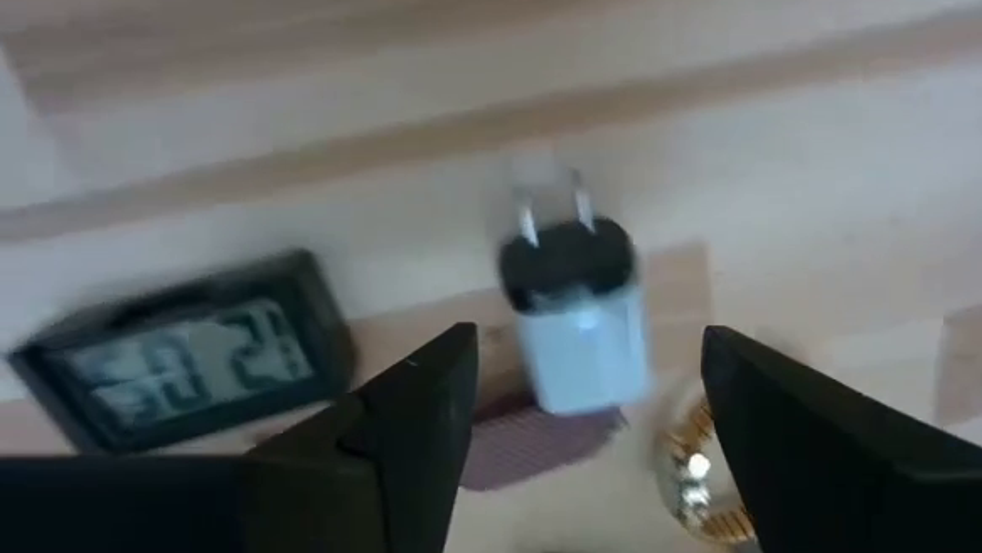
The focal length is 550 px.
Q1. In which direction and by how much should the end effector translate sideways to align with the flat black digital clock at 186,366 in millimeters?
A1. left by 89

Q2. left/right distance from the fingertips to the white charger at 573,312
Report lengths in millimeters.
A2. left by 4

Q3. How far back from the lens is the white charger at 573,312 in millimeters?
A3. 111

